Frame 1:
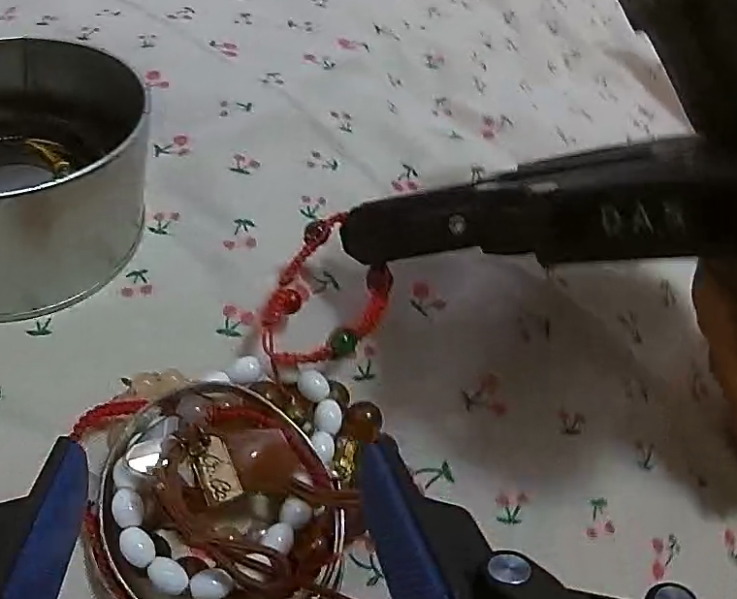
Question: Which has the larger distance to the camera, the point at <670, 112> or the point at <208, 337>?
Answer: The more distant is the point at <670, 112>.

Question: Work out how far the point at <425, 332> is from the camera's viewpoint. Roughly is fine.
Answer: Looks like 20 cm.

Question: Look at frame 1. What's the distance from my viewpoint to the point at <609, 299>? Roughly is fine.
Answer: Close to 23 cm.

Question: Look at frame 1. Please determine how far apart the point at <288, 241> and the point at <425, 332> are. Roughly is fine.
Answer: I'd say 6 cm.

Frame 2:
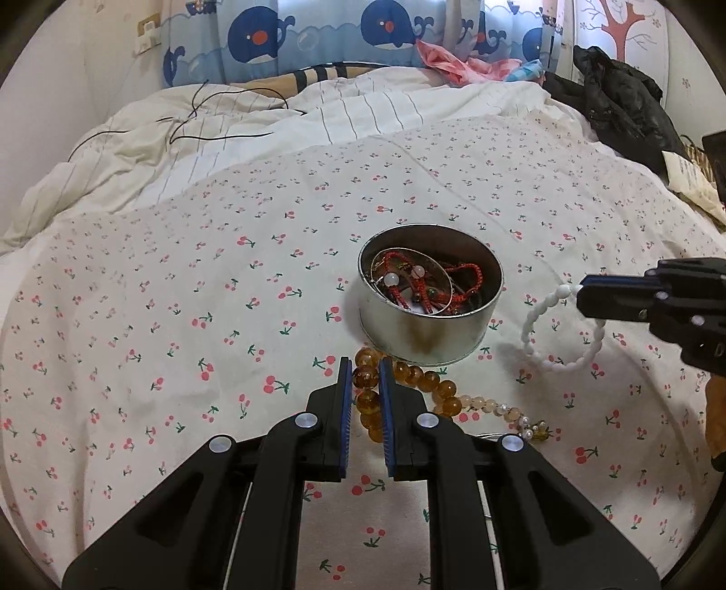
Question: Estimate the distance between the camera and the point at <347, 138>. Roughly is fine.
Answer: Approximately 49 cm.

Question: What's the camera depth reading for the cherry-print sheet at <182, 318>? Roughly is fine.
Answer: I'd say 20 cm.

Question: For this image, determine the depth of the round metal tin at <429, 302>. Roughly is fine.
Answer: That's 20 cm.

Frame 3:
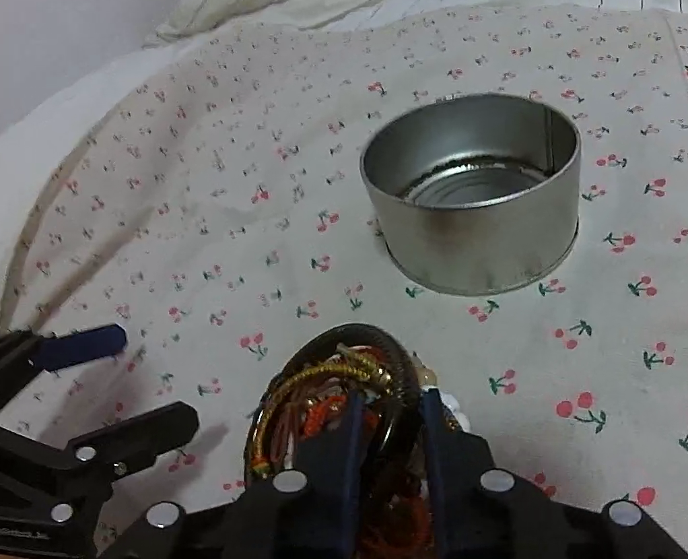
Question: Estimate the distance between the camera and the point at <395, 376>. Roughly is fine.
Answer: It's about 13 cm away.

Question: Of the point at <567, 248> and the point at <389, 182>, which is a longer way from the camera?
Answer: The point at <389, 182> lies farther out.

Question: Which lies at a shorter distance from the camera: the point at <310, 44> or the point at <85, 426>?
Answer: It looks like the point at <85, 426> is nearer.

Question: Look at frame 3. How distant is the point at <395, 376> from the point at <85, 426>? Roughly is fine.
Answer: Looks like 20 cm.

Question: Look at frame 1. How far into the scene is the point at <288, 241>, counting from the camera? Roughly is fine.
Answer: The point at <288, 241> sits about 21 cm away.

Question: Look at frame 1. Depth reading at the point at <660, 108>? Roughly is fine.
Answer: Estimated at 37 cm.

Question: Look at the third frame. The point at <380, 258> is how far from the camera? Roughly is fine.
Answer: It's about 21 cm away.

